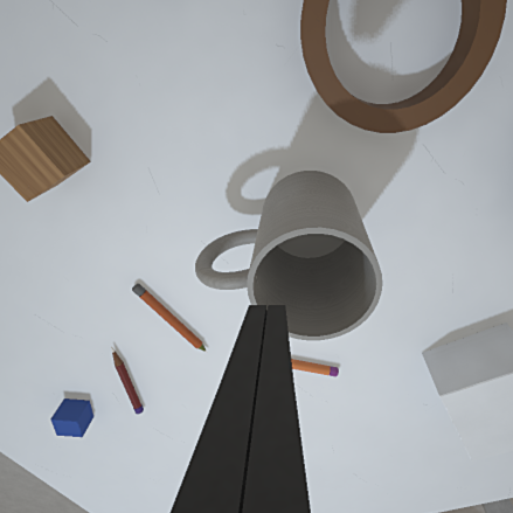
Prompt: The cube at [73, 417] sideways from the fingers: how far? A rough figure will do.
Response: left 20 cm

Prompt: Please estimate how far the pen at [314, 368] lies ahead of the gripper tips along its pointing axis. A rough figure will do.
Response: around 13 cm

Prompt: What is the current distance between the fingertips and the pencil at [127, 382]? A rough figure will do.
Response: around 27 cm

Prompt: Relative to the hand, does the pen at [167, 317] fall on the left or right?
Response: left

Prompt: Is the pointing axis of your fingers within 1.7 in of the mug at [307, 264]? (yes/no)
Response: no

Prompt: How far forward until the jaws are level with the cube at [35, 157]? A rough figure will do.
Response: around 11 cm

